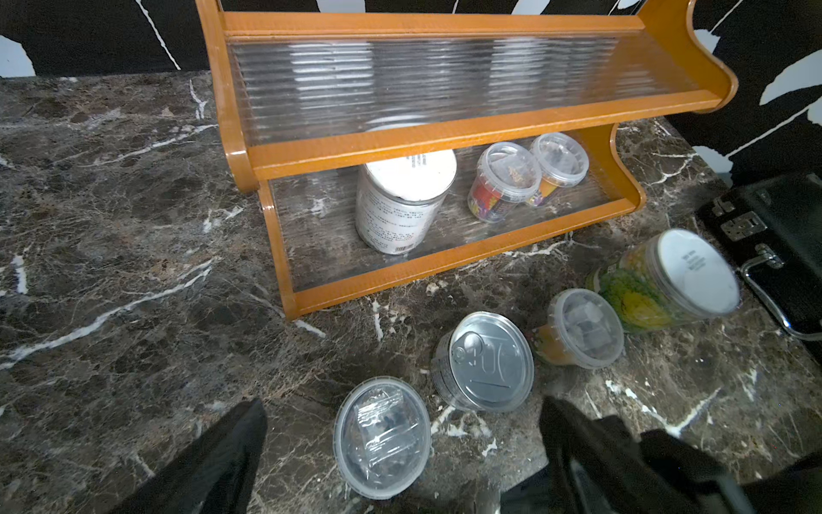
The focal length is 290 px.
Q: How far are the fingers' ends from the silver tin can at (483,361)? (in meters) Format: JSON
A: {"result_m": 0.166}
